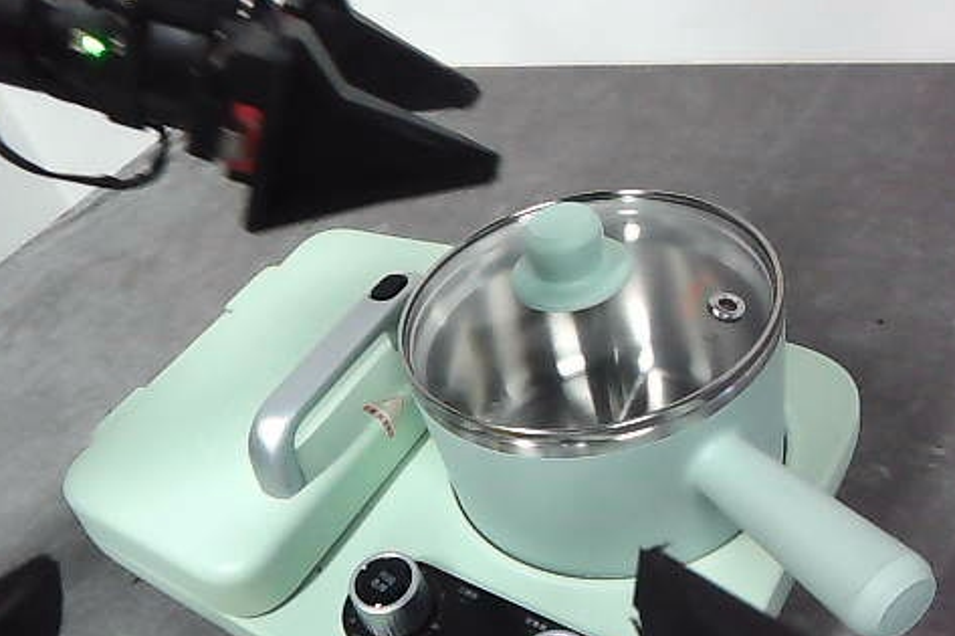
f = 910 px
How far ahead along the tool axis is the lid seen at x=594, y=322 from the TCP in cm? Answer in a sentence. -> The lid seen at x=594, y=322 is 24.0 cm ahead.
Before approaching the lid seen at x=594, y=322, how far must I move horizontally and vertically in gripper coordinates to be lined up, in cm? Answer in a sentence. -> Go 9.8 cm right and 4.3 cm down.
